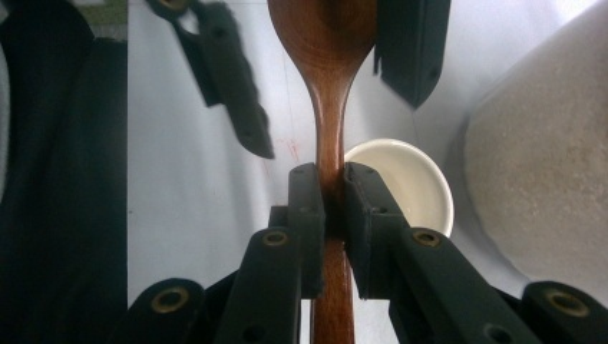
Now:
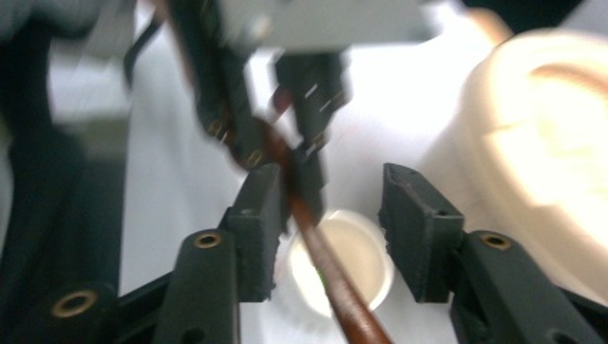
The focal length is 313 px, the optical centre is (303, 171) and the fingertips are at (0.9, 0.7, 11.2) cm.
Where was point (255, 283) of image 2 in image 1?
[312, 280]
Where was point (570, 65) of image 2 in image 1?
out of view
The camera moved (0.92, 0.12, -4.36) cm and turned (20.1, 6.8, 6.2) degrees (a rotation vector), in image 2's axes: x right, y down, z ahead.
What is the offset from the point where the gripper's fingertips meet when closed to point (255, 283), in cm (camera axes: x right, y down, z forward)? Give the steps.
Match in image 1: (312, 280)
Lens distortion: small
With the camera's turn undone = (312, 280) rotated by (-20.1, -6.8, -6.2) degrees = (294, 427)
Disparity in y = 427 - 283 = 144 px
Pixels from centre = 427 - 171 = 256 px
Depth = (focal length * move down - pixels from centre * move ahead) / disparity = (313 * 0.12 - 256 * (-4.36)) / 144 = (37.56 - (-1116.16)) / 144 = 1153.72 / 144 = 8.0 cm
Right of the camera = (x - centre x) * depth / focal length = (255 - 303) * 8.0 / 313 = -1.2 cm
Down from the camera = (y - centre y) * depth / focal length = (283 - 171) * 8.0 / 313 = 2.9 cm
Offset = (right, down, depth) - fingertips = (-1.2, 2.9, 8.0) - (0.9, 0.7, 11.2) = (-2.1, 2.2, -3.2) cm
Between the fingers? maybe
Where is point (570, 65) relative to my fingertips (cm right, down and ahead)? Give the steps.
Match in image 1: out of view, so can't triangulate
Depth by eye ~ 23.1 cm
Right of the camera ~ 19.9 cm
Down from the camera ~ -7.9 cm
Offset = (right, down, depth) - fingertips = (19.9, -7.9, 23.1) - (0.9, 0.7, 11.2) = (19.0, -8.6, 11.9) cm
Between the fingers? no
